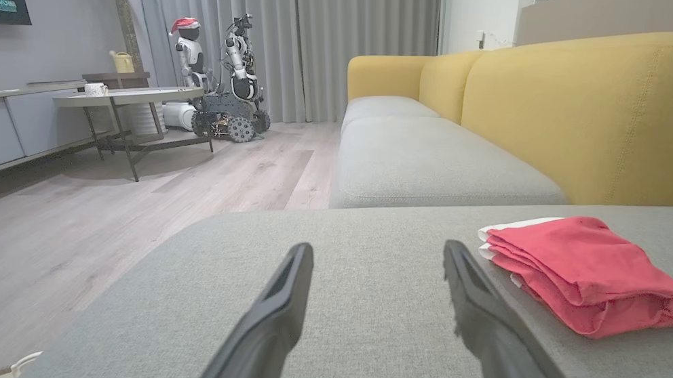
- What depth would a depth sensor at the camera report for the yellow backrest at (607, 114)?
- 662 millimetres
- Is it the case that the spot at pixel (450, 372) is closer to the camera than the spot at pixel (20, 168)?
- Yes
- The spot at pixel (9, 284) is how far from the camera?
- 1086 millimetres
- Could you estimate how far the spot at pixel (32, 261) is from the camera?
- 1216 millimetres
